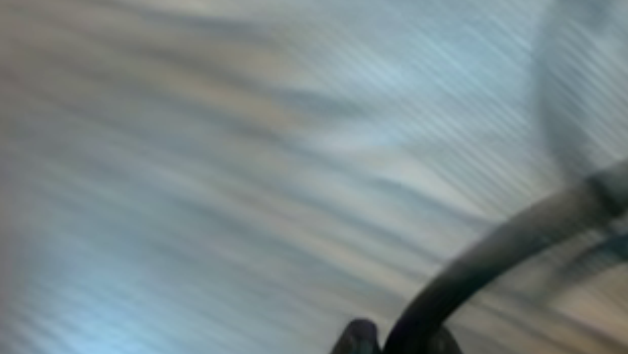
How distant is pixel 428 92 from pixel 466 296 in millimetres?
78

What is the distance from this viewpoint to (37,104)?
0.23m

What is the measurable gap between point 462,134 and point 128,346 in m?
0.14

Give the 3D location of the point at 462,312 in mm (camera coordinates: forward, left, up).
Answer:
(248, -57, -51)

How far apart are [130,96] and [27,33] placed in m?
0.04

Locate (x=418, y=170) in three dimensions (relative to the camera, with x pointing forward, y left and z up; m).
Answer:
(0.241, -0.039, 0.002)

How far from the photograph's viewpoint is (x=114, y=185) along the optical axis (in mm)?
238

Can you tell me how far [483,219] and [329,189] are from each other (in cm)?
5.9

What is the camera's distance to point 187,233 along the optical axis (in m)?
0.24

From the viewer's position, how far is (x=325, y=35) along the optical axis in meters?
0.23

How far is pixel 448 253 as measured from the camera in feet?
0.80

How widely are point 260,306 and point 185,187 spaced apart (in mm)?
50

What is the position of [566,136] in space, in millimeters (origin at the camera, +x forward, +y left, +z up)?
(241, -96, 15)

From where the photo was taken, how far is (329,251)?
0.24m

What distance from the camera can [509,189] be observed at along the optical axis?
9.56 inches

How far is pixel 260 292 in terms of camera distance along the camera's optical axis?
244 mm

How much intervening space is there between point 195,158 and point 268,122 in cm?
2.8

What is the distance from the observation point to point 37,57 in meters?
0.23
